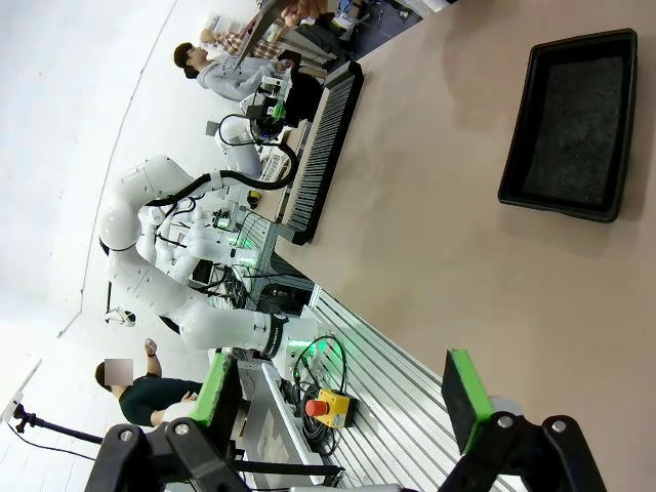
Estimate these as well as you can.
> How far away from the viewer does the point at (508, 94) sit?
39.5 cm
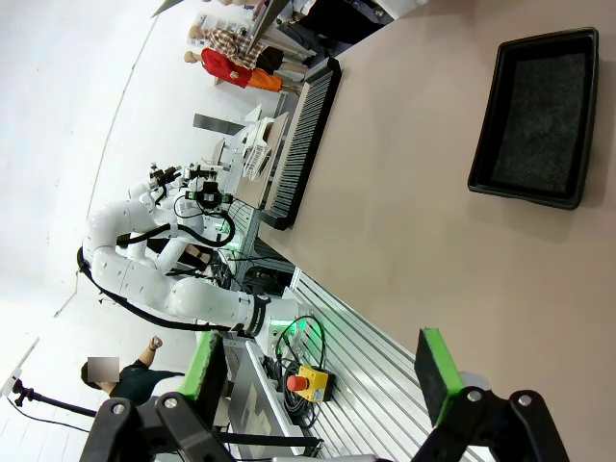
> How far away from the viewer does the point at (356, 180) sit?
64.7 cm
